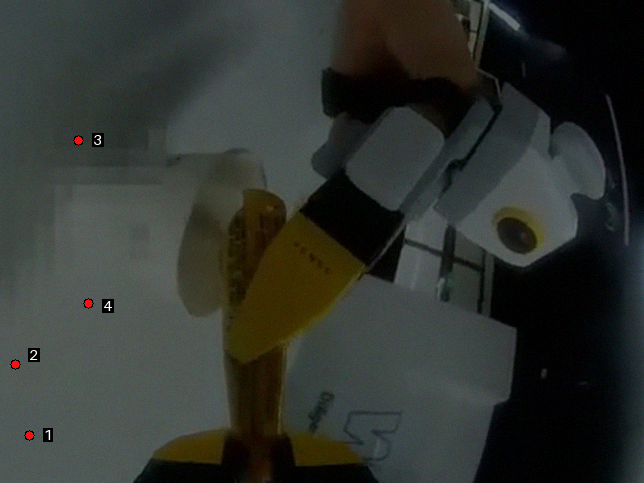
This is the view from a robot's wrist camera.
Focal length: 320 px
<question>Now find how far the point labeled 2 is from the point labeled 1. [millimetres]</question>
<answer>48</answer>
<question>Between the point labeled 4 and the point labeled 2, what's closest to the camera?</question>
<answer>point labeled 2</answer>
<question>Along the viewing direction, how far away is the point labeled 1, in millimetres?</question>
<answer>86</answer>
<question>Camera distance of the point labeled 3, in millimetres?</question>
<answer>104</answer>
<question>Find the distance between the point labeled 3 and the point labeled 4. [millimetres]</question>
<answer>84</answer>
